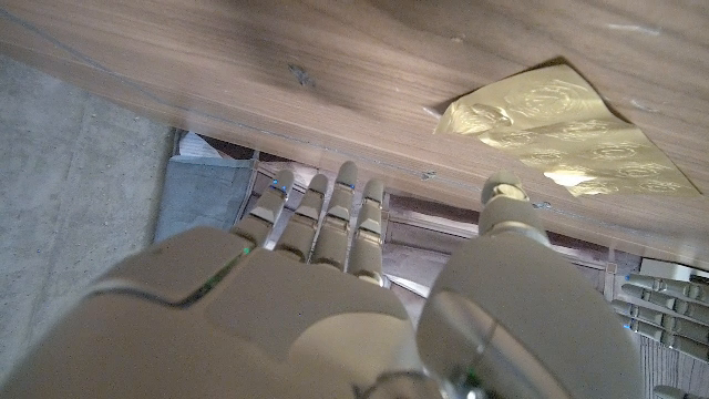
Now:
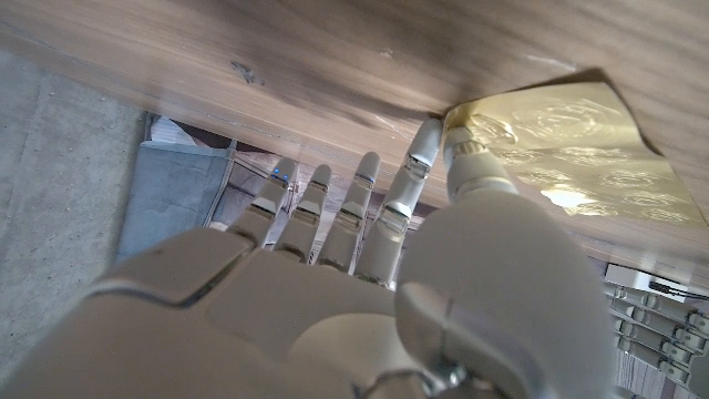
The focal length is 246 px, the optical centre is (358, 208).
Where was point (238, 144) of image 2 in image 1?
[261, 154]
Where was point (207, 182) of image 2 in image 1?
[232, 192]
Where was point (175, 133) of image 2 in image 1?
[201, 147]
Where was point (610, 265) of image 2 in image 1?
[645, 259]
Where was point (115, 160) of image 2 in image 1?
[147, 175]
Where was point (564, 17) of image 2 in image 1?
out of view
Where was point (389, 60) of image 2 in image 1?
[457, 45]
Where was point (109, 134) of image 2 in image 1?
[141, 151]
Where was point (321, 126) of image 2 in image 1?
[359, 126]
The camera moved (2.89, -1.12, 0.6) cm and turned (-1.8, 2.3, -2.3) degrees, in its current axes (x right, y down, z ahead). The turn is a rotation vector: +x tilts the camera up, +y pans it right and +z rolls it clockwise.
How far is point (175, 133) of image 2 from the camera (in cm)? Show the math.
Match in image 1: (201, 147)
Lens distortion: small
With the camera's turn undone = (201, 147) rotated by (1.8, -2.3, 2.3) degrees = (188, 130)
Parallax in x = 188 - 175 = 13 px
Pixels from centre = 188 - 358 = -170 px
Depth = (focal length * move right - pixels from centre * move ahead) / parallax = (246 * 2.89 - (-170) * 0.6) / 13 = (710.94 - (-102)) / 13 = 812.94 / 13 = 62.5 cm
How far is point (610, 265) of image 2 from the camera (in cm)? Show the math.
Match in image 1: (645, 259)
Lens distortion: small
With the camera's turn undone = (645, 259) rotated by (1.8, -2.3, 2.3) degrees = (619, 260)
Parallax in x = 619 - 610 = 9 px, too small to triangulate
Depth ≈ 66.9 cm
